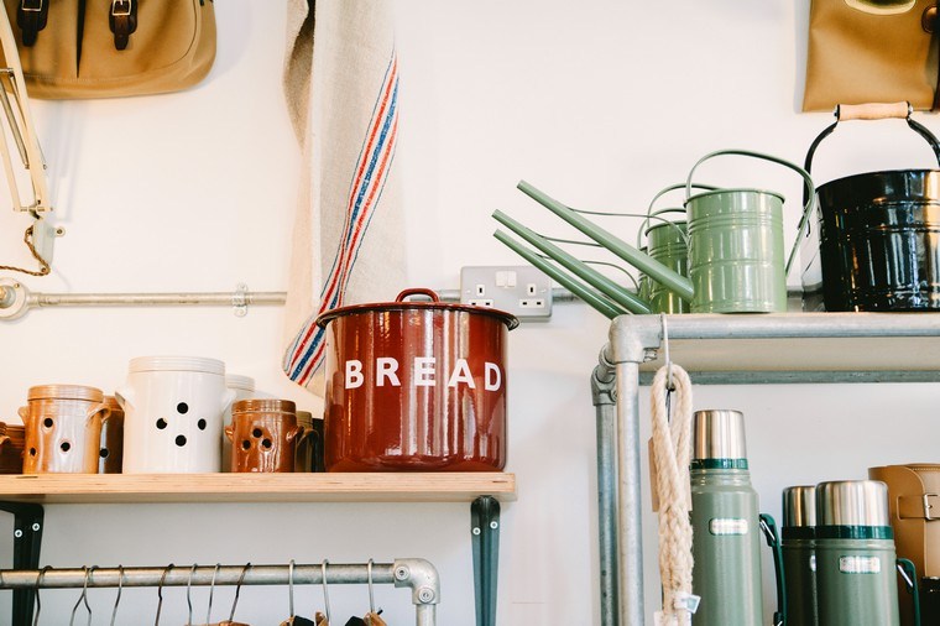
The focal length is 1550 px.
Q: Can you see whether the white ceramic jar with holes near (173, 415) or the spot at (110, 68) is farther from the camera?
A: The spot at (110, 68).
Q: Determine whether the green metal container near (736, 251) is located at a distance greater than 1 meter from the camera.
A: Yes.
